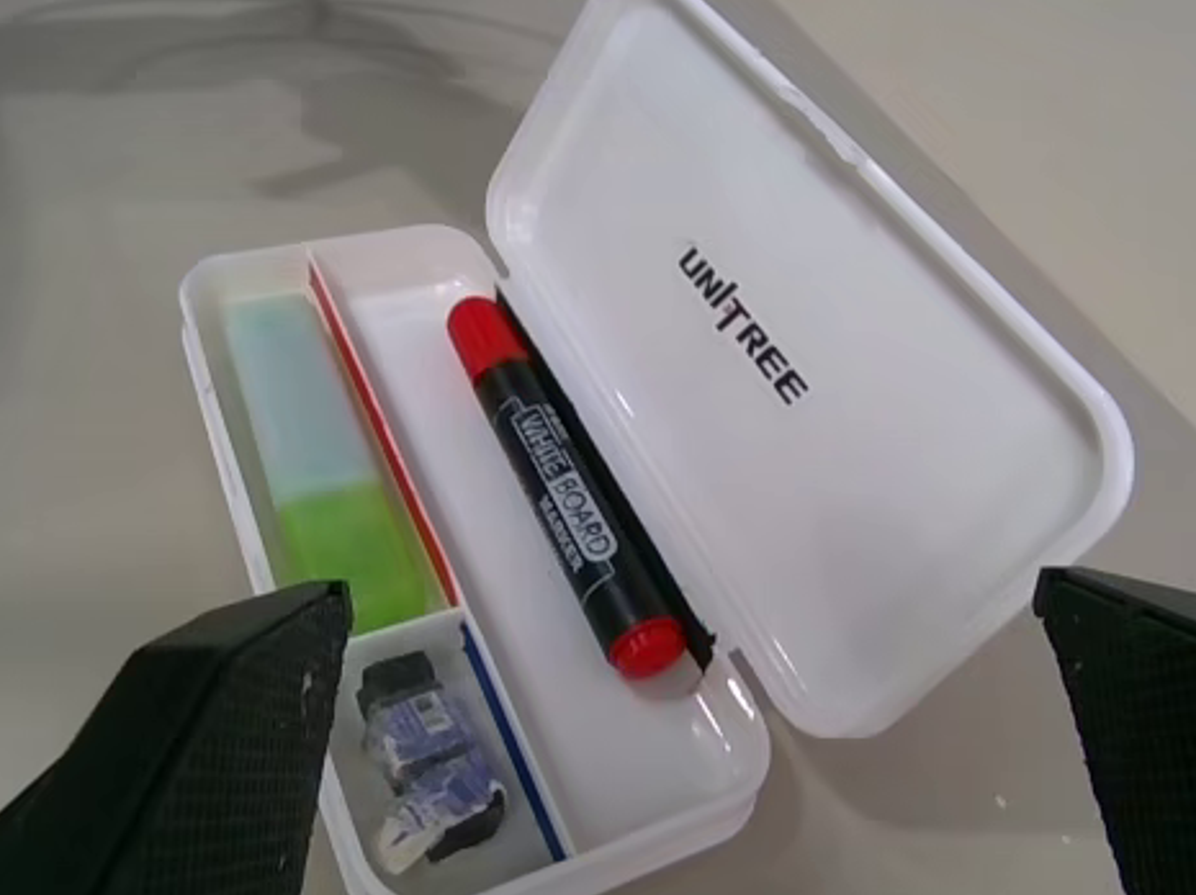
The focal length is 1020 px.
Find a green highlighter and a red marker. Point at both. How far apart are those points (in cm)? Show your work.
Green highlighter: pixel (348, 531), depth ≈ 23.4 cm
Red marker: pixel (634, 623), depth ≈ 22.4 cm
Gap in the image plane ≈ 6.9 cm
Depth gap = 23.4 - 22.4 = 1.0 cm
Distance = √(gap in the image plane² + depth gap²) = √(6.9² + 1.0²) = 7.0 cm
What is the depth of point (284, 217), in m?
0.335
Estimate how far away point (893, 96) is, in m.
0.454
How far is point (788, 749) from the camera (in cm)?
22.8
